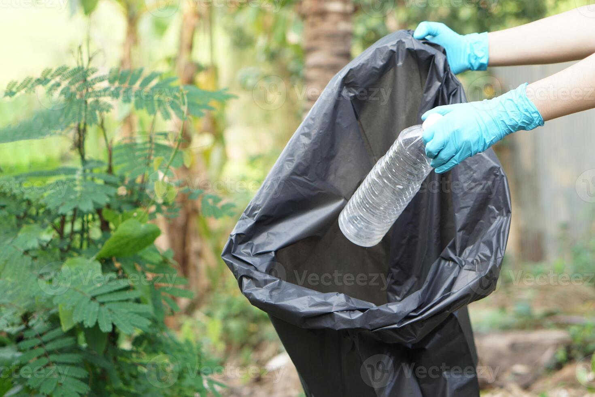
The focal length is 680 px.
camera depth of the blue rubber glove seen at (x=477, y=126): 0.86 metres
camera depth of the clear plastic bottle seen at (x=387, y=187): 0.90 metres
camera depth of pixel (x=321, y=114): 0.94 metres
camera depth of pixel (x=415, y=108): 0.96 metres
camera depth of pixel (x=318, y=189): 0.94 metres
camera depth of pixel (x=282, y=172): 0.92 metres
